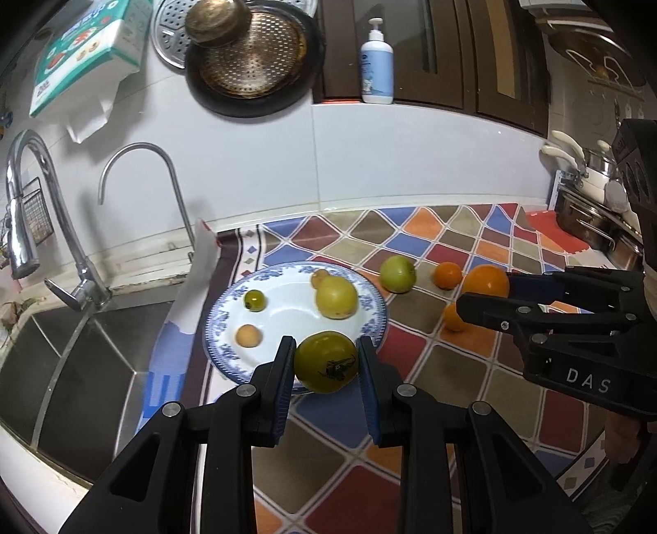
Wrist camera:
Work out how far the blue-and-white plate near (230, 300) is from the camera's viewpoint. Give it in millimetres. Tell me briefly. The blue-and-white plate near (230, 300) sits 325 millimetres from the camera.
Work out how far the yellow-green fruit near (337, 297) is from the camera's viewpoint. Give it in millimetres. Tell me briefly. The yellow-green fruit near (337, 297) sits 275 millimetres from the camera.
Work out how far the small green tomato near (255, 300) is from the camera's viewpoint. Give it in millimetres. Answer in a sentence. The small green tomato near (255, 300) sits 305 millimetres from the camera.
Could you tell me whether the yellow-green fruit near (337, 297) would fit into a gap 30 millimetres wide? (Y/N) N
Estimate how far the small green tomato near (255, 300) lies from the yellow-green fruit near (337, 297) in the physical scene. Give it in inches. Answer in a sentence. The distance of the yellow-green fruit near (337, 297) from the small green tomato near (255, 300) is about 4.1 inches.
